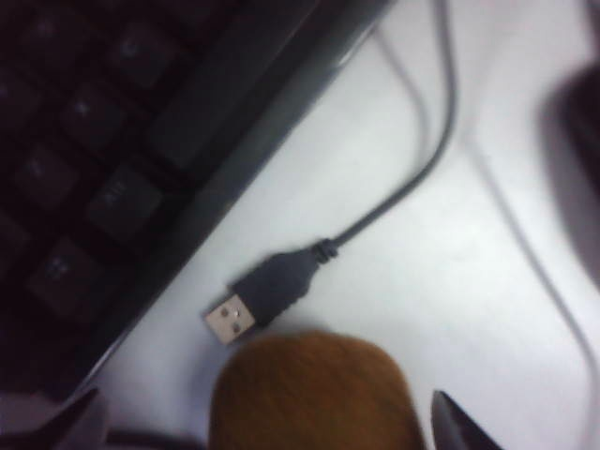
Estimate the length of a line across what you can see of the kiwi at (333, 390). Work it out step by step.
True size ≈ 5.2 cm
Opposite edges: (215, 390), (409, 390)
Apparent size = 409 - 215 = 194 px
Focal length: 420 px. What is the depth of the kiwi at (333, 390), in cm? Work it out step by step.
Distance = focal length · true size / apparent size = 420 · 5.2 / 194 = 11.3 cm
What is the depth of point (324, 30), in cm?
11.6
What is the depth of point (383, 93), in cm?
13.9
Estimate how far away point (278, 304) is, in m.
0.134
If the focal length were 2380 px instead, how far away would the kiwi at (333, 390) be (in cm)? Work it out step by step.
Distance = focal length · true size / apparent size = 2380 · 5.2 / 194 = 63.8 cm
